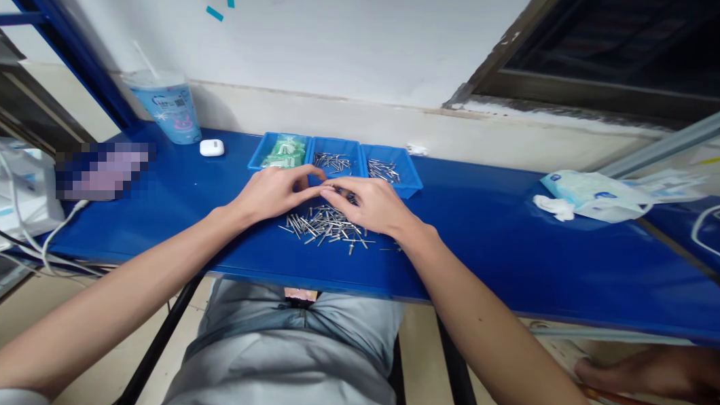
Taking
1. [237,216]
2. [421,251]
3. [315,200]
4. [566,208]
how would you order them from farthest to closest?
[566,208] > [315,200] > [421,251] > [237,216]

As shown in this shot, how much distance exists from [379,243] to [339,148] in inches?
10.40

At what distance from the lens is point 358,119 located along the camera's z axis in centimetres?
44.8

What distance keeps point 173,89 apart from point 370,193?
37.3cm

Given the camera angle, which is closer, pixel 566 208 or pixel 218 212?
pixel 218 212

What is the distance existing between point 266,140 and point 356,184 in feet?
0.753

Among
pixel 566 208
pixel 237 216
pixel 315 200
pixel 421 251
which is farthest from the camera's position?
pixel 566 208

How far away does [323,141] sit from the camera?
1.401 feet

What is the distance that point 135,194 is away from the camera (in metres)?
0.305

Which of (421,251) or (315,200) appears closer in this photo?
(421,251)

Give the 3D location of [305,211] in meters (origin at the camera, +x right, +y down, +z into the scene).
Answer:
(-0.088, 0.018, 0.335)

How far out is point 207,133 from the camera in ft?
1.402

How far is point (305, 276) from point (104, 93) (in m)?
0.600

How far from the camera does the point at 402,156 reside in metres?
0.463

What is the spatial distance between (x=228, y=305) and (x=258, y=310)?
6.0cm

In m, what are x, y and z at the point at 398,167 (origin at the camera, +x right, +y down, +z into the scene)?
(0.076, -0.099, 0.465)

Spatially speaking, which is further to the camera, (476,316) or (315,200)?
(315,200)

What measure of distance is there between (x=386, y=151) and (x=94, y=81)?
0.599m

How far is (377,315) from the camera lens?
478 millimetres

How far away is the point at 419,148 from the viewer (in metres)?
0.533

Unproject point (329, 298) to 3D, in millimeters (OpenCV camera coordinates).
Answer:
(-74, 283, 506)

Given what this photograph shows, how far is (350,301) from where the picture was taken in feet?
1.605

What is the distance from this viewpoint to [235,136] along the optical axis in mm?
434
